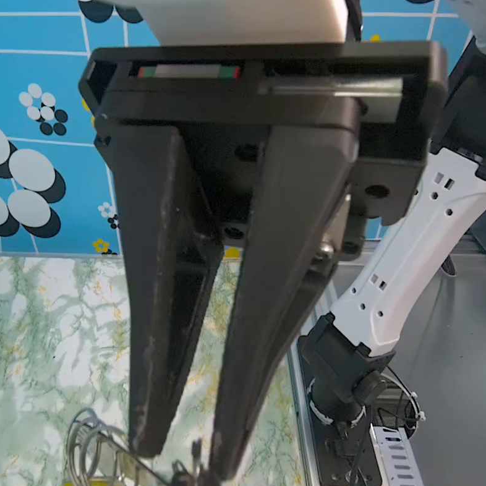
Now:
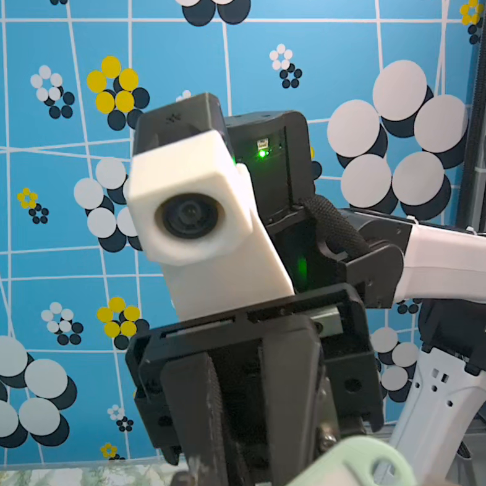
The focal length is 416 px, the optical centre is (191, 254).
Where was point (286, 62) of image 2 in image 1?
out of view
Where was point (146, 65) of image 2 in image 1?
out of view
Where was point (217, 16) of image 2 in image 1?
out of view
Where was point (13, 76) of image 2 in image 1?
out of view
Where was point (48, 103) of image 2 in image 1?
out of view
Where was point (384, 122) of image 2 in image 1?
out of view
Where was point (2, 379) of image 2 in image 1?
out of view
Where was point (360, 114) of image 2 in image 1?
out of view
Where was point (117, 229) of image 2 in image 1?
out of view
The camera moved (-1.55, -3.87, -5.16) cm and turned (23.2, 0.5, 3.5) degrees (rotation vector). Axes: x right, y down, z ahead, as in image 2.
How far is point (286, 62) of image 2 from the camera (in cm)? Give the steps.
Match in image 1: out of view, so can't triangulate
Depth by eye ≈ 59.6 cm
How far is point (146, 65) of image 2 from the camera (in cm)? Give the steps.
Match in image 1: out of view, so can't triangulate
Depth by eye ≈ 59.3 cm
